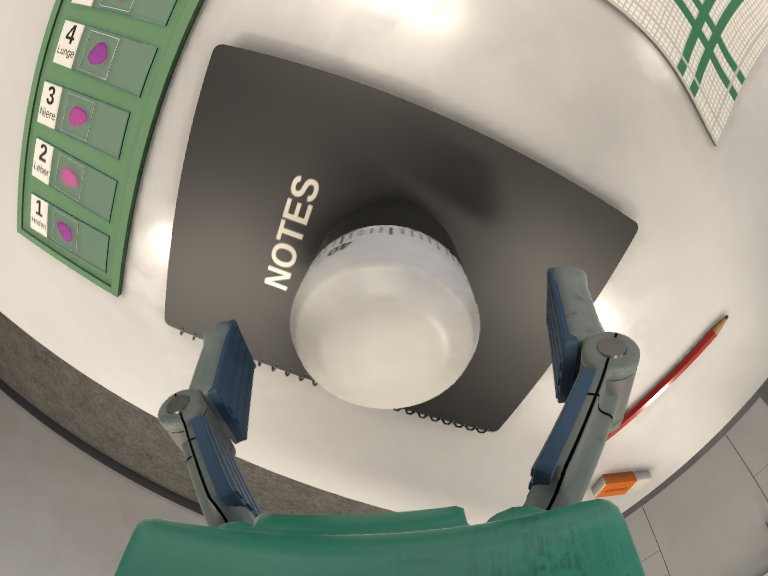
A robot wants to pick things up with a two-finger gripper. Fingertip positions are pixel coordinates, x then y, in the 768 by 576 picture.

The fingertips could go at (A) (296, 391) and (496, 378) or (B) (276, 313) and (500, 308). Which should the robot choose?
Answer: B

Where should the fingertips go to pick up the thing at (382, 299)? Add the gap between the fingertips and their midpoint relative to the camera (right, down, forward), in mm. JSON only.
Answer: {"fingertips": [[278, 291], [494, 303]], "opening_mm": 81, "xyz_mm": [1, 4, 137]}

